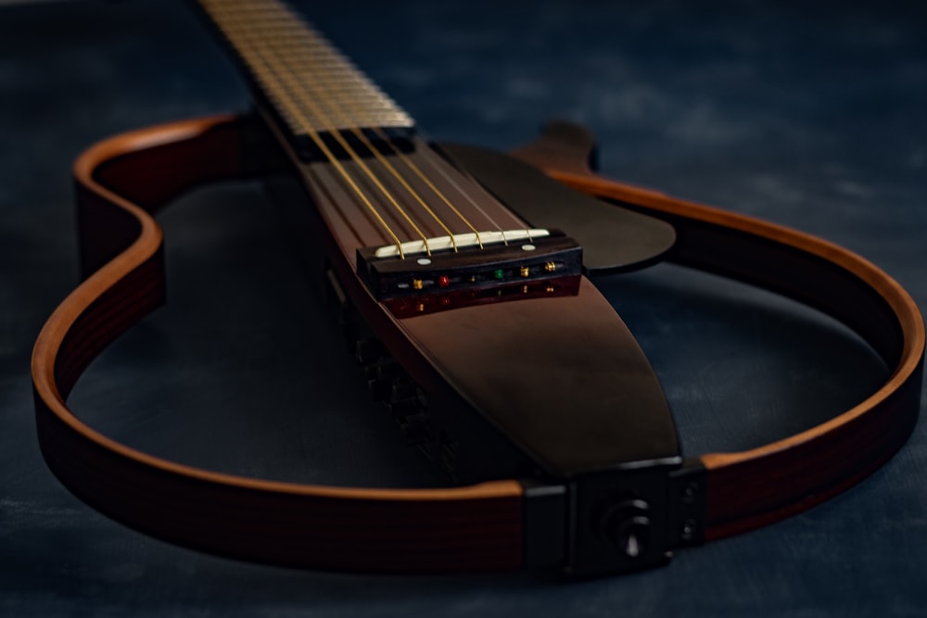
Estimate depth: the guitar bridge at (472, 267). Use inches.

Depth: 37.3 inches.

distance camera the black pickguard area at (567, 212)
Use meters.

About 1.057 meters from the camera.

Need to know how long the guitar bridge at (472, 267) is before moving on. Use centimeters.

close to 9.8 centimeters

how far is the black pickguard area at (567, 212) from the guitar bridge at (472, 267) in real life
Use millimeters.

approx 122 millimeters

